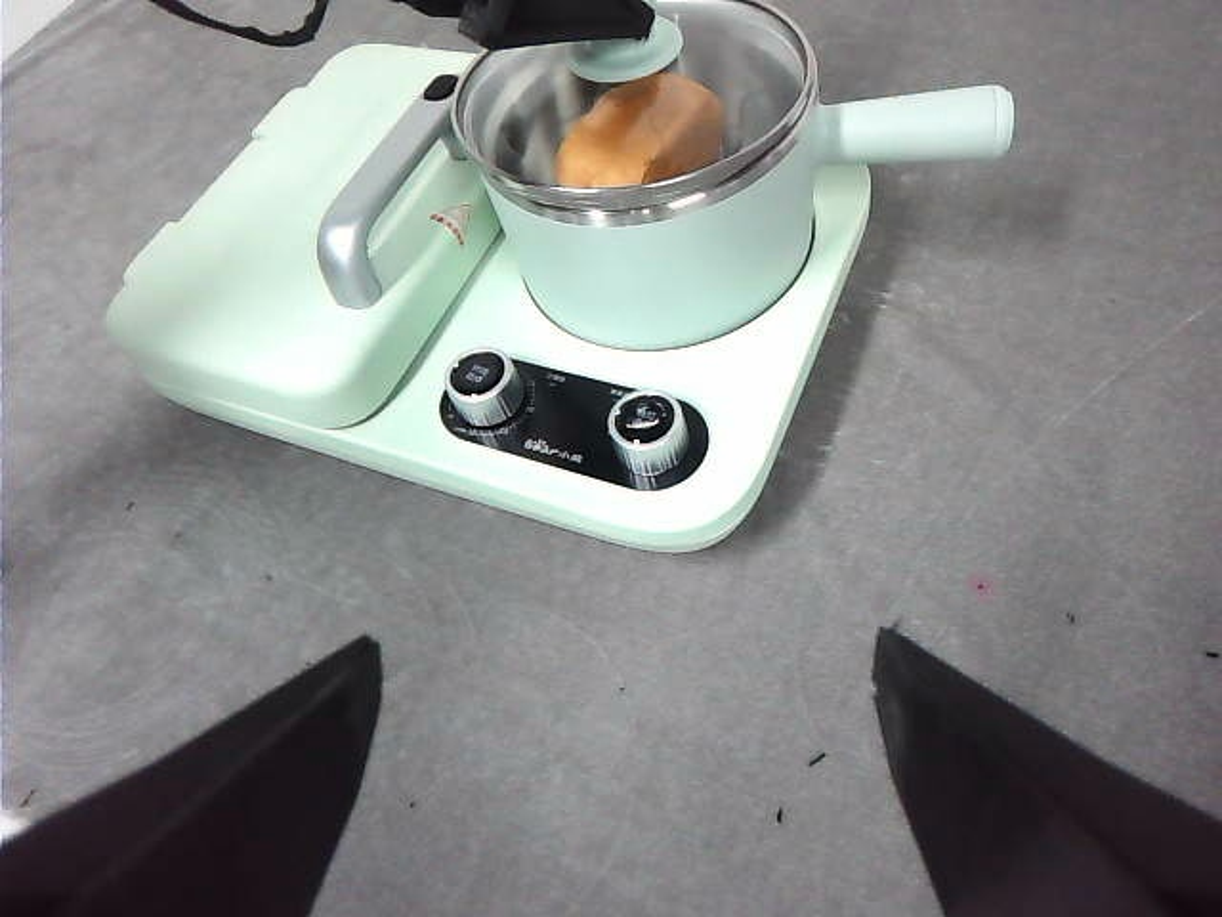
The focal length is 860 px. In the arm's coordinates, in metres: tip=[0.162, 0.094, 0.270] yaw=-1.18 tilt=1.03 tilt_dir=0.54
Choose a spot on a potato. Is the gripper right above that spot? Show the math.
Potato: at (638, 130)
Where the gripper would land: below the image
Error right in the image ≈ -0.020 m
Error up in the image ≈ 0.286 m
Image right, in the arm's axes = (cos(yaw), sin(yaw)) = (cos(-1.18), sin(-1.18)) = (0.381, -0.925)
Image up, in the arm's axes = (-sin(yaw), cos(yaw)) = (0.925, 0.381)
Move = error right × image right + error up × image up = -0.020 × (0.381, -0.925) + 0.286 × (0.925, 0.381) = (0.257, 0.127) m
Goal = tip + move = (0.162, 0.094) + (0.257, 0.127) = (0.419, 0.221) m
Distance to move = √(0.257² + 0.127²) = 0.287 m
Lined up (within 0.02 m)? 0.287 ≥ 0.02, so no
